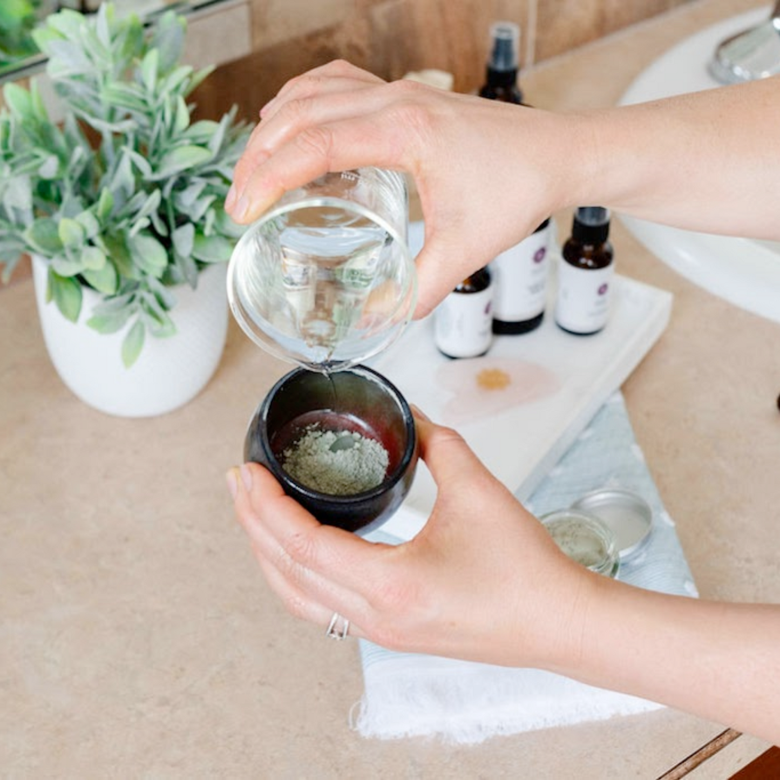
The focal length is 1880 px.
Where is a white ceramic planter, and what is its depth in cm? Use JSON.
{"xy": [156, 359], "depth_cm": 108.3}
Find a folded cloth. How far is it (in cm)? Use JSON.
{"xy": [528, 691], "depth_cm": 96.8}
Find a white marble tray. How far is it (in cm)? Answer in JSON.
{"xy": [529, 394], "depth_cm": 113.0}
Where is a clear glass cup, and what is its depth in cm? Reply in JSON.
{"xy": [327, 271], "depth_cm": 93.3}
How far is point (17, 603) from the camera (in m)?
1.01
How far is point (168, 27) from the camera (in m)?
1.06
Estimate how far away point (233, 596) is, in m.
1.03
